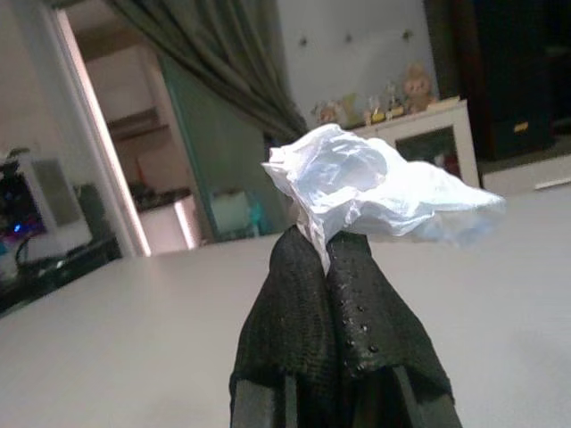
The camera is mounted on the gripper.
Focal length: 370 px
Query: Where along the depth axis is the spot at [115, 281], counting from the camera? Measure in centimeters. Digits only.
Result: 88.3
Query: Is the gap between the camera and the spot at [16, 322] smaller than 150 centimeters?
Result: yes
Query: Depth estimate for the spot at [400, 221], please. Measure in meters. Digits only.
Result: 0.097
